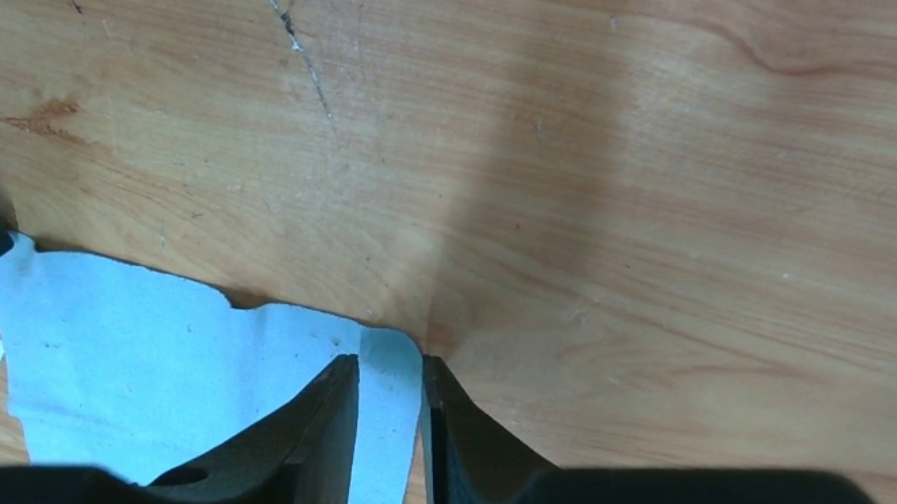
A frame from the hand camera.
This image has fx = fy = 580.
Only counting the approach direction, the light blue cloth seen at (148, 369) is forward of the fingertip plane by 1.6 cm.
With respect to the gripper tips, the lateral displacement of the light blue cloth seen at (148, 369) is 7.6 cm to the left.
